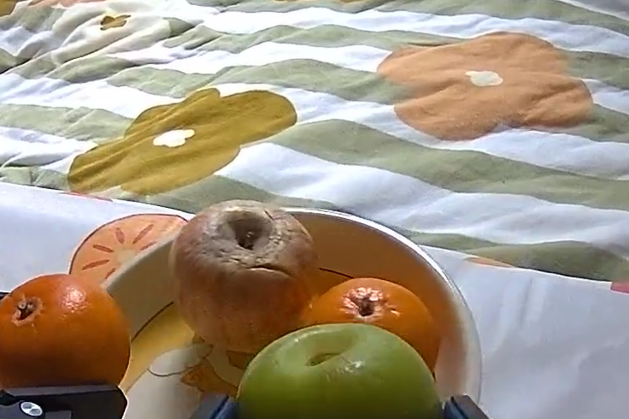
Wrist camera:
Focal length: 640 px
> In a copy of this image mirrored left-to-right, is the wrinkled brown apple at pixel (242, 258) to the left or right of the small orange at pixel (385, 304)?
right
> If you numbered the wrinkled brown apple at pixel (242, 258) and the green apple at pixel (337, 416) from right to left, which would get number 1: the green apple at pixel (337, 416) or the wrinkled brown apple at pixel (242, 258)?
the green apple
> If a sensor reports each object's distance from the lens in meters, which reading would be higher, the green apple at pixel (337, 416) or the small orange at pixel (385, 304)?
the small orange
